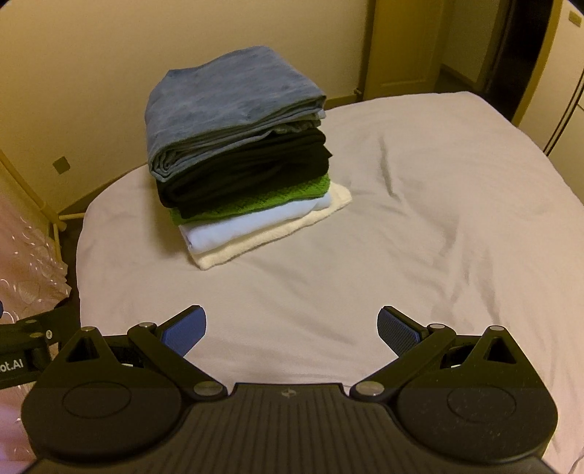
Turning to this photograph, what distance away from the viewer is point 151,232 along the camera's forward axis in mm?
470

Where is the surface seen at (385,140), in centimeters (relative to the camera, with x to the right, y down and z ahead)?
(22.0, -26.5, 58.8)

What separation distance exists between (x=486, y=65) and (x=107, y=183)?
3.013 metres

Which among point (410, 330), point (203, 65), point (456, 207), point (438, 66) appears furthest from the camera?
point (438, 66)

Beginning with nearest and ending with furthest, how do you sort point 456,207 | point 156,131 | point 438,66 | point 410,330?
point 410,330, point 156,131, point 456,207, point 438,66

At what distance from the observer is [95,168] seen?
1102mm

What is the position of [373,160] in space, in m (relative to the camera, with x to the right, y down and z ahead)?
(0.176, -0.199, 0.565)

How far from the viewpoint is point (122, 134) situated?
1059 mm

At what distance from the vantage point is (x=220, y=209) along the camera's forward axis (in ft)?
1.296

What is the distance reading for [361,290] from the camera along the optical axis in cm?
43.1

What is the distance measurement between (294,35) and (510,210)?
123.6cm

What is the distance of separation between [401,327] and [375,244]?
15.11 inches

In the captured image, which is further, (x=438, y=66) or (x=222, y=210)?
(x=438, y=66)

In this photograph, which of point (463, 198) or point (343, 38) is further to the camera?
point (343, 38)

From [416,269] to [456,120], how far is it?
0.566m

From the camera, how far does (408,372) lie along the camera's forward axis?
0.205ft

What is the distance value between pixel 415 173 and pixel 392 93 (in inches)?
51.40

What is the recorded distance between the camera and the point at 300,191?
449mm

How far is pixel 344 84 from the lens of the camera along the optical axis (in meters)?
1.414

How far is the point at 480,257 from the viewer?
1.450 ft

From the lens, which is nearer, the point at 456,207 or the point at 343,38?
the point at 456,207

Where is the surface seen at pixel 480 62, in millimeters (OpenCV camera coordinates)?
(1657, -1668, 1537)

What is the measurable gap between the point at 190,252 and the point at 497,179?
0.744m
